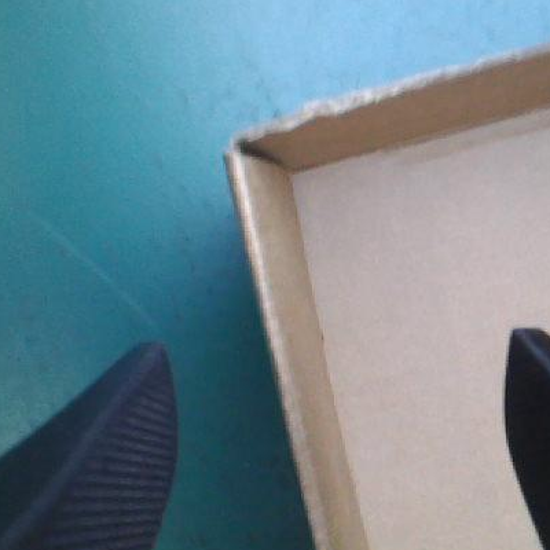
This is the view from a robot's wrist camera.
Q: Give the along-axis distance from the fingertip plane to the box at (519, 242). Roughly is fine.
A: 6 in forward.
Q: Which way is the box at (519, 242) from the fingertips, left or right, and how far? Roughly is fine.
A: 3 in to the right, approximately.
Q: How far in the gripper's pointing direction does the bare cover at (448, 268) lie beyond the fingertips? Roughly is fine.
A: Around 5 in forward.
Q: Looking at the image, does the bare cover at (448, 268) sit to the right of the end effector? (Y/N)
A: Y
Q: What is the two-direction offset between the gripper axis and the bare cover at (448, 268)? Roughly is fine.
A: The gripper should go 2 in to the right and 2 in down.
